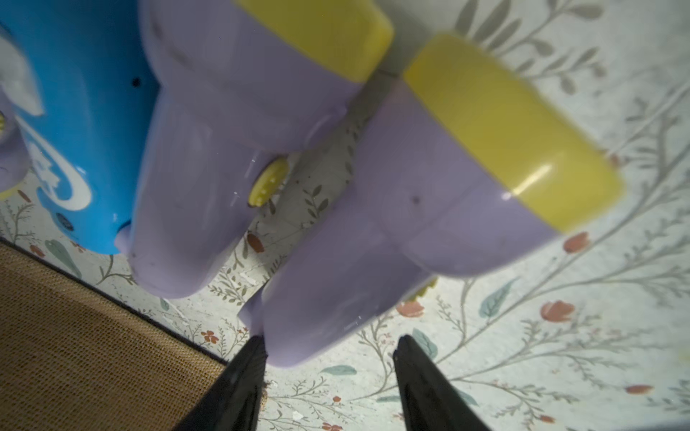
Prompt: how much do i slide the jaws over and up or down so they're lined up on the blue flashlight seen at [81, 130]
Use centimetres. Return JSON. Count left and down as positive.
Response: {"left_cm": 7.3, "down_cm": -7.6}

Prompt: What's the z-distance of the blue flashlight seen at [81, 130] from the camera? Use centimetres. Return JSON.
Response: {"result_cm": 6.9}

